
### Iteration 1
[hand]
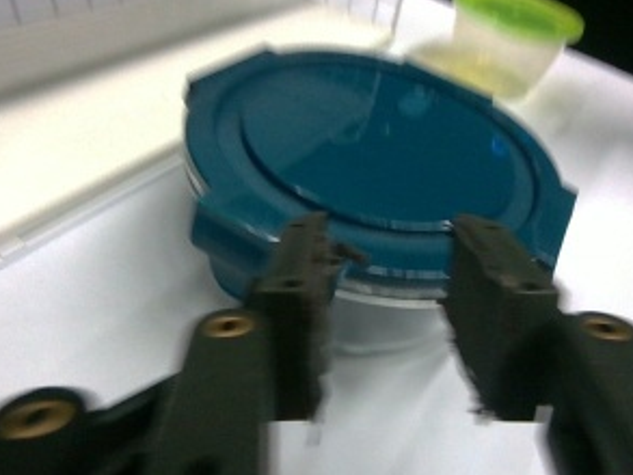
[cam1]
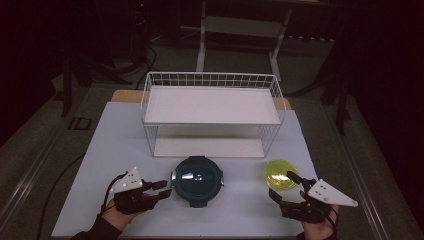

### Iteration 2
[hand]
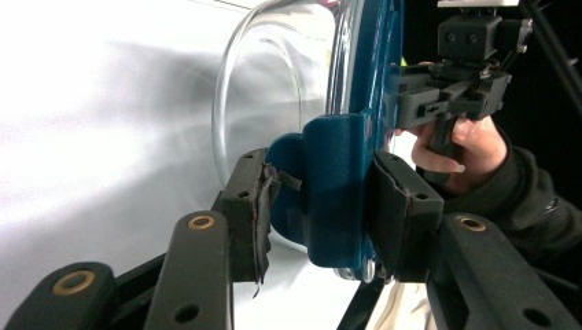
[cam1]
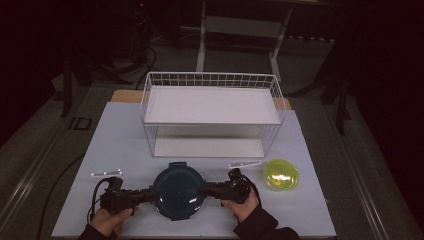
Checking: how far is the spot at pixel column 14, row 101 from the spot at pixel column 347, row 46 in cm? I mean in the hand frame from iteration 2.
The distance is about 12.6 centimeters.
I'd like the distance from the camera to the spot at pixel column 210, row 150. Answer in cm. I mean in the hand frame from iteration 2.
Looks like 17.5 centimeters.
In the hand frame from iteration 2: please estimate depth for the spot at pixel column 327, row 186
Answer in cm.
It's roughly 9.4 centimeters from the lens.
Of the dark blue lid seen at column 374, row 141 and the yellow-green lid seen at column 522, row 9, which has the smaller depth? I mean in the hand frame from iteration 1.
I'd say the dark blue lid.
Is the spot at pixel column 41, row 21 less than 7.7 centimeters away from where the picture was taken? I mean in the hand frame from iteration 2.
no
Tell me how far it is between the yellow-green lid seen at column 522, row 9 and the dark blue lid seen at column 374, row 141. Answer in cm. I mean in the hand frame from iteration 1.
It's about 29.1 centimeters.
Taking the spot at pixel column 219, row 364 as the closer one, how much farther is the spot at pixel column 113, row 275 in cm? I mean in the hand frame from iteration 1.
It's 13.8 centimeters deeper.
